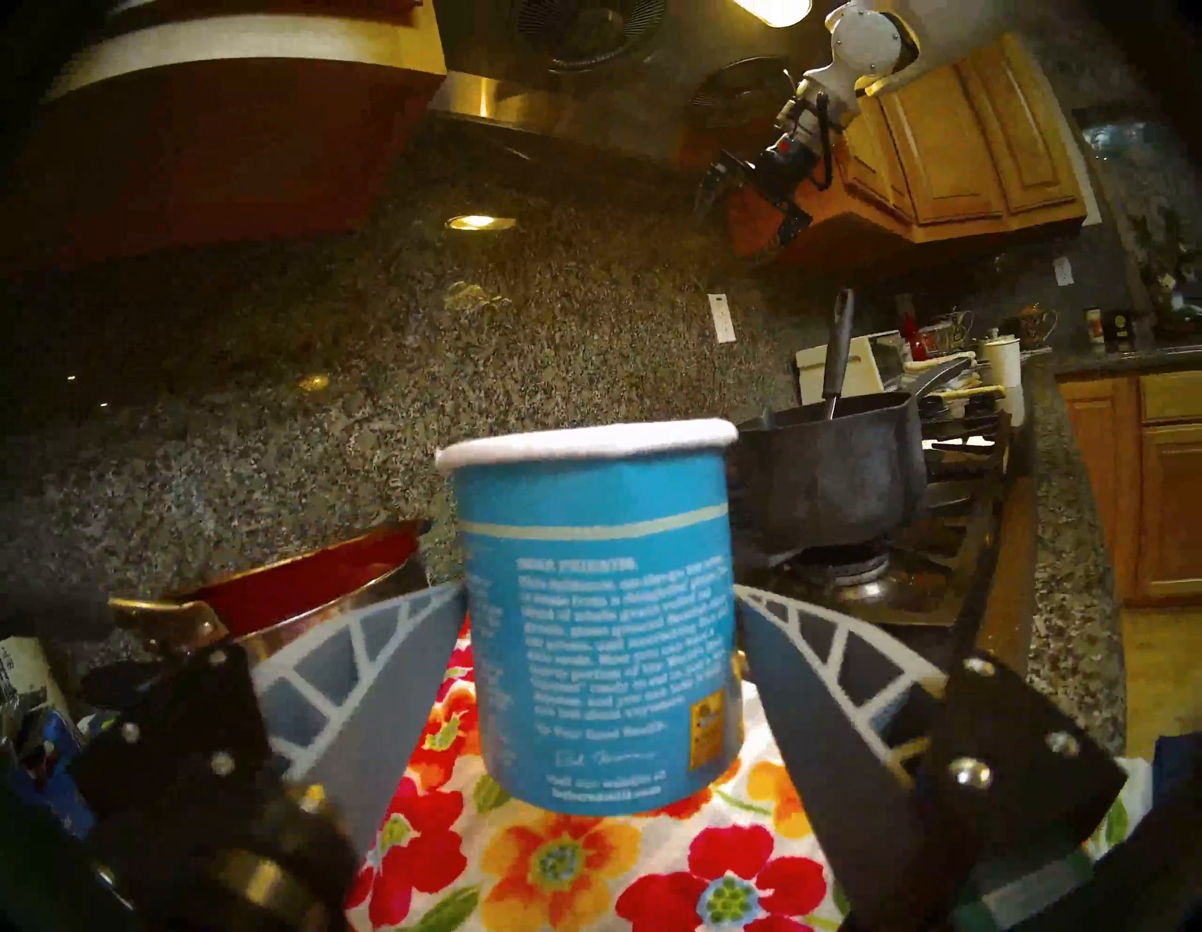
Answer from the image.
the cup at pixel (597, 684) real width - 63 mm.
